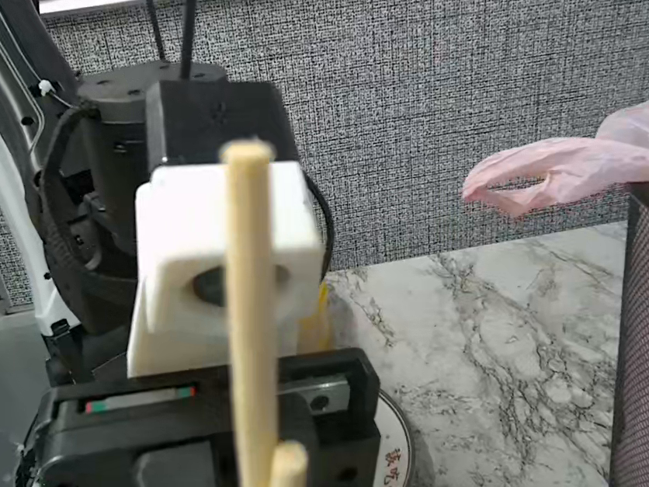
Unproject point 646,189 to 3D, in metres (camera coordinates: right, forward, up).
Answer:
(0.148, 0.248, 0.024)

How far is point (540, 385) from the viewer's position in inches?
21.12

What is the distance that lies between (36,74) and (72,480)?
231 millimetres

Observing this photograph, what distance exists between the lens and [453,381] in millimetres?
553

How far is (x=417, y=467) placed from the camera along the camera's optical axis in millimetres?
463

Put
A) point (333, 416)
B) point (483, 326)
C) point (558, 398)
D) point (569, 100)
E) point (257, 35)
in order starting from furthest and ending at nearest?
point (569, 100) → point (257, 35) → point (483, 326) → point (558, 398) → point (333, 416)

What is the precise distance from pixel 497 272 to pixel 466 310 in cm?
10.3

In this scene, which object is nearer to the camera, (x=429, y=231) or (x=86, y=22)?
(x=86, y=22)

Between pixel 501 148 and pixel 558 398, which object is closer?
pixel 558 398

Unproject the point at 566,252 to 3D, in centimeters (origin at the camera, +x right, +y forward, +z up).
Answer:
(34.2, 75.9, -1.1)

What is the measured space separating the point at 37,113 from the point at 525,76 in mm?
682

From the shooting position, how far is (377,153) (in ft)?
2.557

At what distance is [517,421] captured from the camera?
19.63 inches

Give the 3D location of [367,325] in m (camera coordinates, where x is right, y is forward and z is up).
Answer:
(0.052, 0.657, -0.094)

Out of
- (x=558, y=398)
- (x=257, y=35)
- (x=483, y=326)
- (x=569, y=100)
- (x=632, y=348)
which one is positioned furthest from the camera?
(x=569, y=100)

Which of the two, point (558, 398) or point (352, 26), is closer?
point (558, 398)

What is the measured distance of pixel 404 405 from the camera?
20.88 inches

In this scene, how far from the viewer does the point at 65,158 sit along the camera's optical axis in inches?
10.21

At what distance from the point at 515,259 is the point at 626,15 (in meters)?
0.357

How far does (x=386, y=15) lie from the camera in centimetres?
70.4

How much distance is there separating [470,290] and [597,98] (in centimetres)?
35.0

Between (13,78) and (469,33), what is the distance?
61.2 centimetres

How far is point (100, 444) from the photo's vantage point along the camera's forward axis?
13.4 centimetres
